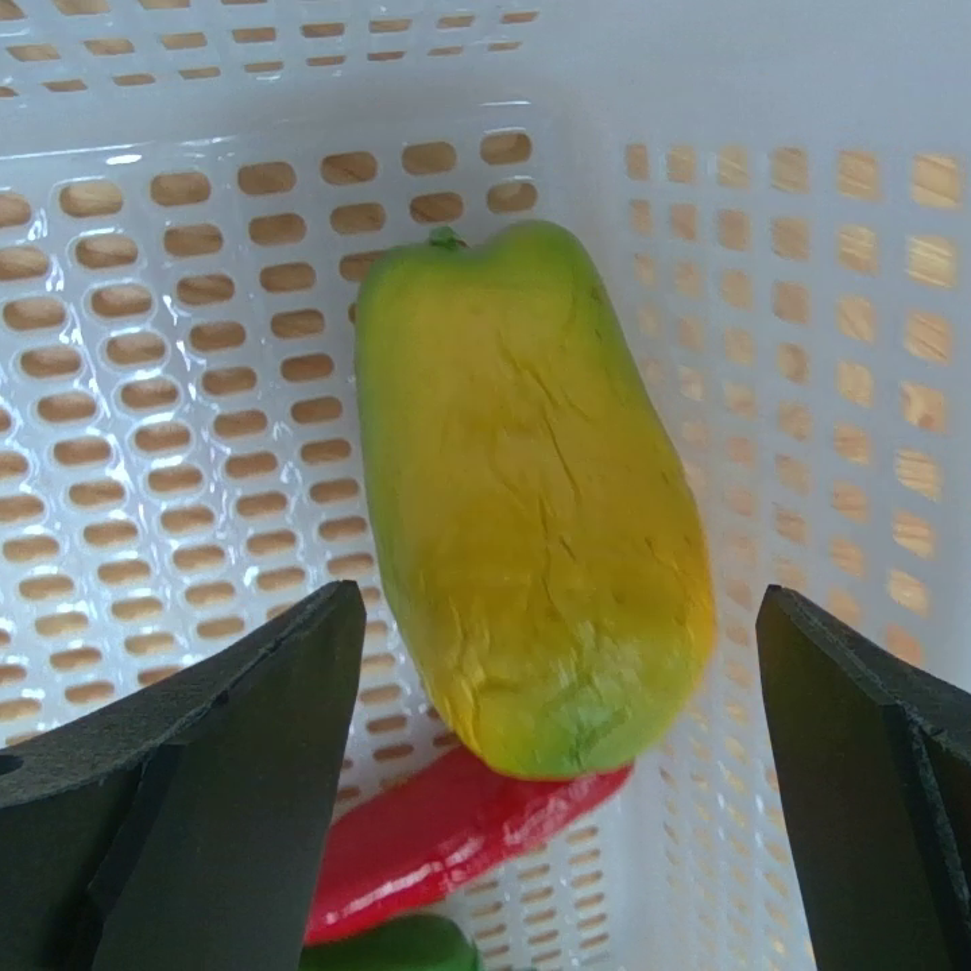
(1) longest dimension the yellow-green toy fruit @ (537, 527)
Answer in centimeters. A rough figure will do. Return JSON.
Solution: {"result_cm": 10}
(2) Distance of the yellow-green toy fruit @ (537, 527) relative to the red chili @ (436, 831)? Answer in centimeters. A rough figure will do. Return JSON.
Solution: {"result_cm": 10}
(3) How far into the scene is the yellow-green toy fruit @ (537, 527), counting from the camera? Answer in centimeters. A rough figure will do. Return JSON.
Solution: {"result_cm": 15}
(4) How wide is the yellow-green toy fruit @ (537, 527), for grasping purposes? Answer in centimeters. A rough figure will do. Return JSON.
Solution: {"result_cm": 6}
